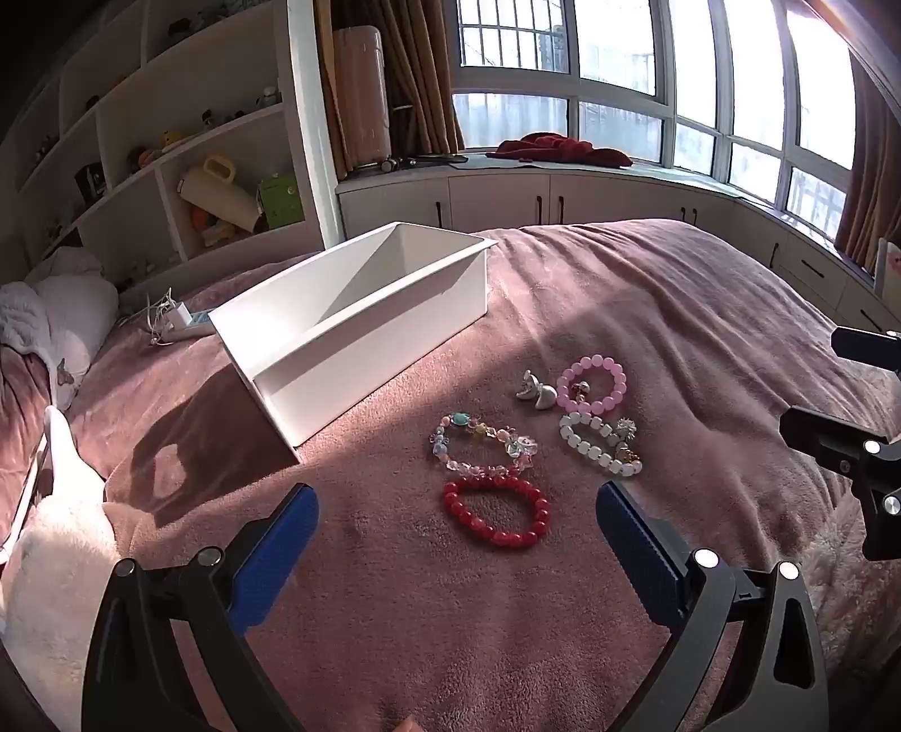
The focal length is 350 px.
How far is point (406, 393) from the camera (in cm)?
33.3
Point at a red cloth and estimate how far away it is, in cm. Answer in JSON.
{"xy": [539, 146], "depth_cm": 119.2}
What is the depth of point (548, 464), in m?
0.258
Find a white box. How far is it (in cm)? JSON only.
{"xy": [330, 329], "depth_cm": 25.8}
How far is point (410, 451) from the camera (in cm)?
28.5
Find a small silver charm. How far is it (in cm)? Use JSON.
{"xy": [533, 389], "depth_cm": 31.6}
